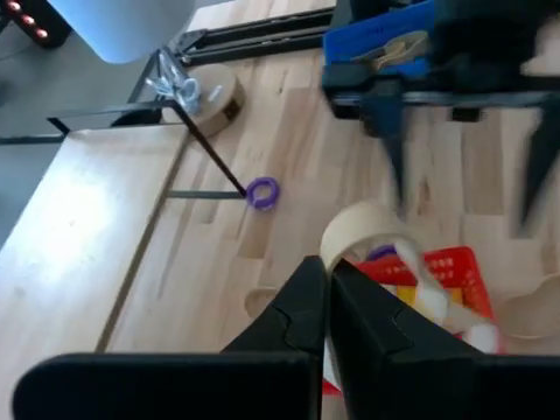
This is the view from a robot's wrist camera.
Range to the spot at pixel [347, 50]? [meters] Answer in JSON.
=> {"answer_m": 0.564}
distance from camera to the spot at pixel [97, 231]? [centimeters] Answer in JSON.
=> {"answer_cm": 38.9}
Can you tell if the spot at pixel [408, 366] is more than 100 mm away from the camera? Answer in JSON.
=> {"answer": false}
